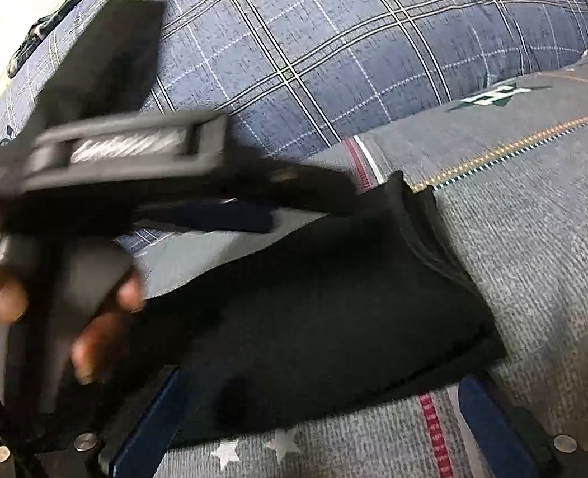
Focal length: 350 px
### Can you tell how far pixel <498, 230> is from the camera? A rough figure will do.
around 14 cm

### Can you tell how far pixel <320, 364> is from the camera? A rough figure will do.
around 13 cm

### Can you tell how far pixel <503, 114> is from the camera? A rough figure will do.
around 23 cm

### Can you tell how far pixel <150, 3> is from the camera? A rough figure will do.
around 11 cm

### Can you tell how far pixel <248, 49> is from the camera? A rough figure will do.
around 38 cm

